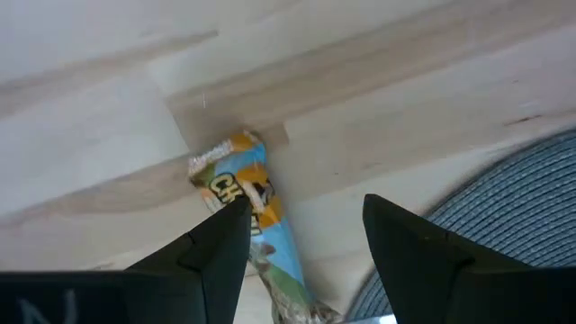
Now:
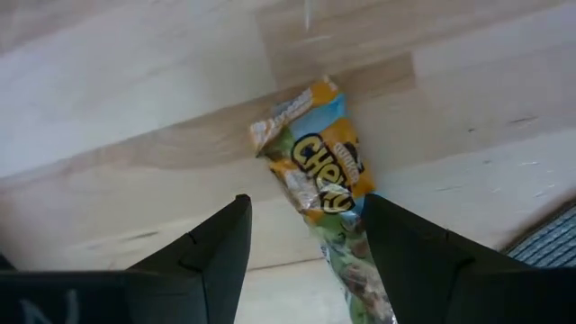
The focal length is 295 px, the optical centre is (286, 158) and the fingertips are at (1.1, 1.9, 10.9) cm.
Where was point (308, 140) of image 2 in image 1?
[223, 177]
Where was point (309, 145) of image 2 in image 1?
[223, 180]
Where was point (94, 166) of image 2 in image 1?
[45, 215]
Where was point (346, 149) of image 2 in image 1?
[253, 187]
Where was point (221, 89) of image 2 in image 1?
[147, 152]
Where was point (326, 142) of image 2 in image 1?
[237, 180]
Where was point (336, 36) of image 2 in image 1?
[228, 113]
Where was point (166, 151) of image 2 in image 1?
[107, 200]
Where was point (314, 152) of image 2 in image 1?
[227, 186]
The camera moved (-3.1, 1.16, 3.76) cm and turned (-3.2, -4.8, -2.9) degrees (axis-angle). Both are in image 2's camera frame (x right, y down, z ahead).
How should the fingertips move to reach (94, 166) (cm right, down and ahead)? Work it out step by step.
In image 1: (45, 215)
Lens distortion: small
Without the rotation = (45, 215) rotated by (3.2, 4.8, 2.9) degrees = (83, 184)
Shift in y = 184 - 166 = 18 px
Pixels from centre = 184 - 158 = 26 px
Depth = (focal length · move down - pixels from centre · move ahead) / shift = (295 · 1.16 - 26 · 3.76) / 18 = (342.2 - 97.76) / 18 = 244.44 / 18 = 13.6 cm
Right of the camera ≈ -9.0 cm
Down from the camera ≈ 0.3 cm
From the fingertips = (right, down, depth) - fingertips = (-9.0, 0.3, 13.6) - (1.1, 1.9, 10.9) = (-10.1, -1.6, 2.7) cm
Would the fingertips close on that exact spot? no
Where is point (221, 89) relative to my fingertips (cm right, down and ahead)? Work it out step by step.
In image 1: (147, 152)
Lens distortion: small
Without the rotation = (147, 152) rotated by (3.2, 4.8, 2.9) degrees = (177, 130)
Shift in x = 177 - 221 = -44 px
Pixels from centre = 177 - 286 = -109 px
Depth = (focal length · move right - pixels from centre · move ahead) / shift = (295 · (-3.1) - (-109) · 3.76) / (-44) = (-914.5 - (-409.84)) / (-44) = -504.66 / (-44) = 11.5 cm
Right of the camera = (x - centre x) · depth / focal length = (221 - 286) · 11.5 / 295 = -2.5 cm
Down from the camera = (y - centre y) · depth / focal length = (89 - 158) · 11.5 / 295 = -2.7 cm
From the fingertips = (right, down, depth) - fingertips = (-2.5, -2.7, 11.5) - (1.1, 1.9, 10.9) = (-3.6, -4.6, 0.6) cm
Would the fingertips close on that exact spot? no
